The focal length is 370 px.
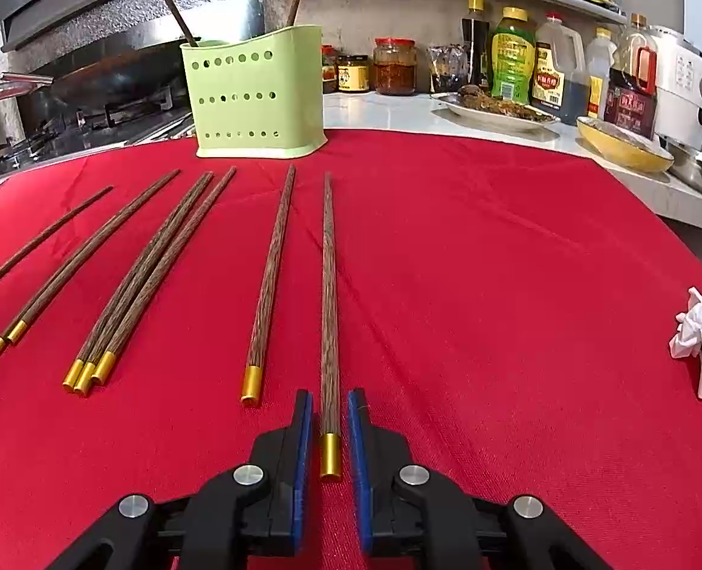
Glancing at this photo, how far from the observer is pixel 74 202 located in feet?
1.033

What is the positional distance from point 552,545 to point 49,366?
213 mm

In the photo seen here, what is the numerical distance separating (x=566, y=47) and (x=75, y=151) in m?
0.996

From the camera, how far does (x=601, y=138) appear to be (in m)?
0.438

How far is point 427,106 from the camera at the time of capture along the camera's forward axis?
2.088ft

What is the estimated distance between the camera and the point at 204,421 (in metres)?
0.126

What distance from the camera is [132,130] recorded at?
0.550 m

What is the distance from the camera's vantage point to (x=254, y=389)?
0.437 feet

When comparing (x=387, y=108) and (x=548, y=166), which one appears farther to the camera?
(x=387, y=108)

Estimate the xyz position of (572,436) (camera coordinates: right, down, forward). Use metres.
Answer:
(0.088, 0.057, 0.118)

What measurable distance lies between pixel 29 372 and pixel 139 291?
0.080m

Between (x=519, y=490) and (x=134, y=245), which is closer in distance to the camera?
(x=519, y=490)

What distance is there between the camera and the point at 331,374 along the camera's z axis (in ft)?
0.459

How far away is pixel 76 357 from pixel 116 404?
1.80 inches

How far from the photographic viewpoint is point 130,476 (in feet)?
0.341

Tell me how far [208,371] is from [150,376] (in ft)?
0.090

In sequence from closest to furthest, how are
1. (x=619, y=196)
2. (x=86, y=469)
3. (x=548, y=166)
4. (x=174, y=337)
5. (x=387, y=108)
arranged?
(x=86, y=469), (x=174, y=337), (x=619, y=196), (x=548, y=166), (x=387, y=108)

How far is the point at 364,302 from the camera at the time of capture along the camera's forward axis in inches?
7.11

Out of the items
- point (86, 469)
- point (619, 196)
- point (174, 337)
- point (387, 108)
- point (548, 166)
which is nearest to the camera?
point (86, 469)

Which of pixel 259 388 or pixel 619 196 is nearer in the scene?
pixel 259 388

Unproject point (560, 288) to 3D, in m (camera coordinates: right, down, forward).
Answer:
(0.121, 0.000, 0.191)

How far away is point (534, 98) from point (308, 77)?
0.620 meters

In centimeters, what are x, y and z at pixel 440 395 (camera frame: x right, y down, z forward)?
(3.5, 4.2, 13.7)
